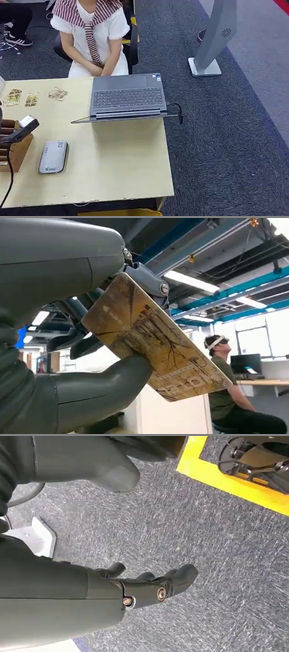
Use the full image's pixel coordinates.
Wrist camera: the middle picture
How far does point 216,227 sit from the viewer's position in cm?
231.9

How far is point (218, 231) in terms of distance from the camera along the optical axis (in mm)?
2299

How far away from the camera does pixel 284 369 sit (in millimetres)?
2179

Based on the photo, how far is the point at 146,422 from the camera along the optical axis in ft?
1.180

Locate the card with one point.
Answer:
(153, 346)
